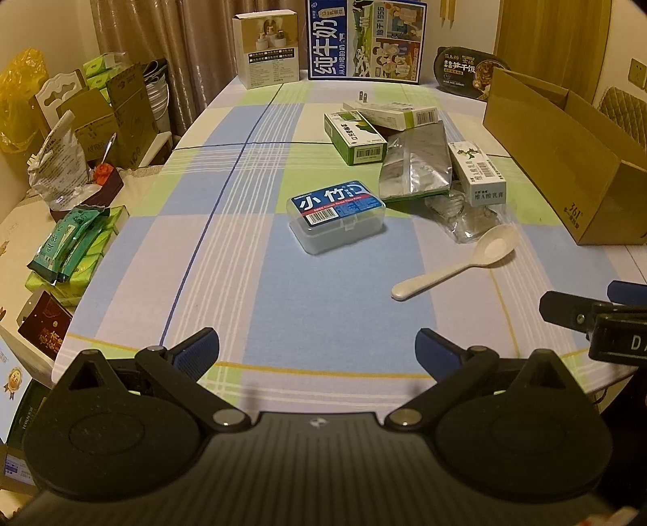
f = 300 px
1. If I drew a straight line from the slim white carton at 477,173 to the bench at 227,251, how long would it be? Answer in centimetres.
It's about 25.5 cm.
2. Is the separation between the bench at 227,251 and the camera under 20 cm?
No
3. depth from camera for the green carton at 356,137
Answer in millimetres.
Close to 377 mm.
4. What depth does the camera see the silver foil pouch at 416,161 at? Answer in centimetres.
I'd estimate 30.5 cm.
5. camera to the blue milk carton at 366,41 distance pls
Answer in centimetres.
About 56.4 cm.
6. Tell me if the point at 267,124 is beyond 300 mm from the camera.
Yes
